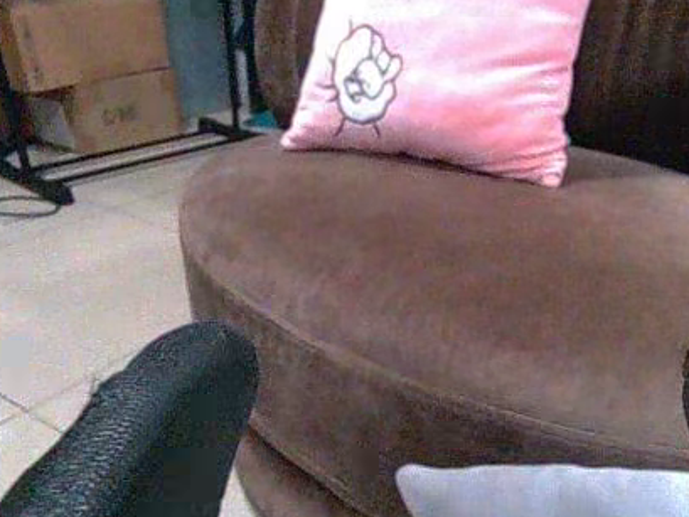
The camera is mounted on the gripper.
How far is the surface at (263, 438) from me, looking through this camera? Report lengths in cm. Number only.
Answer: 63.0
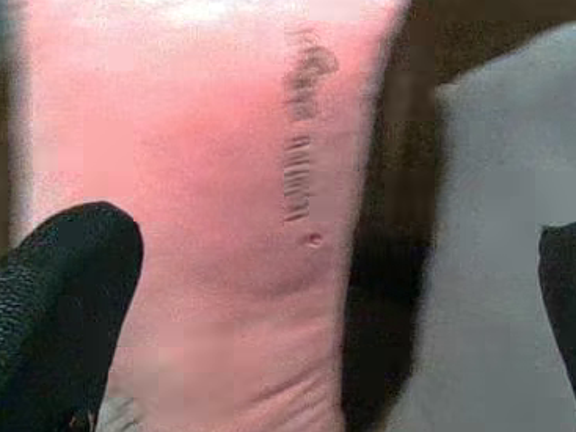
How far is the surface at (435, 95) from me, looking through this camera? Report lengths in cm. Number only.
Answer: 62.2
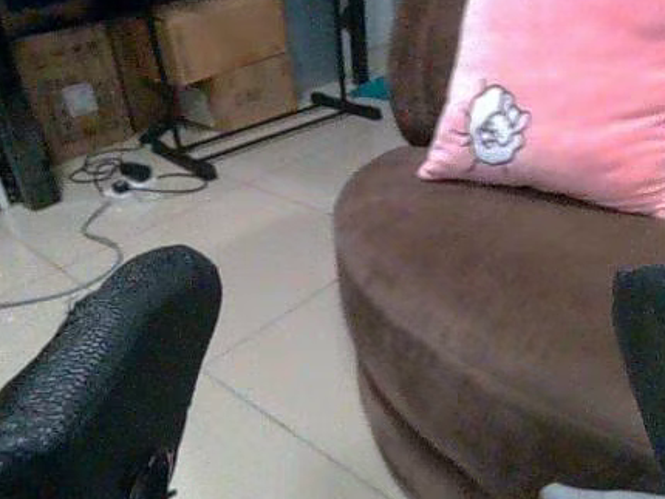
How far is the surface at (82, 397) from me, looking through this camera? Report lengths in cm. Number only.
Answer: 6.3
